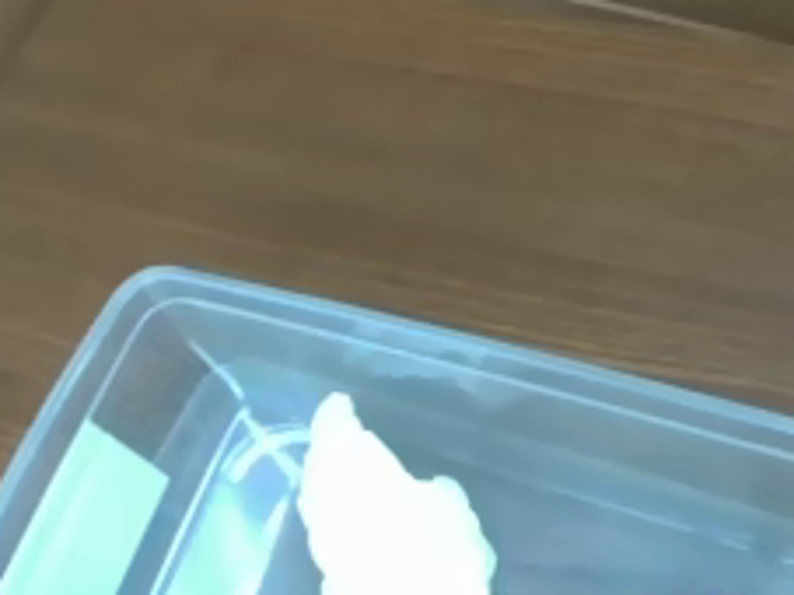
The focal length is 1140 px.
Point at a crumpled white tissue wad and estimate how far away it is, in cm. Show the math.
Position in the image: (386, 582)
Endpoints: (308, 553), (493, 566)
Span in pixels = sqrt((493 - 308)^2 + (566 - 553)^2) = 185 px
True span ≈ 6.5 cm
Depth = focal length * true span / span in pixels = 1140 * 6.5 / 185 = 40.1 cm
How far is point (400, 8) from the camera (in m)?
0.588
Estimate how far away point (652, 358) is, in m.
0.463
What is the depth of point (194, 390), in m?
0.449
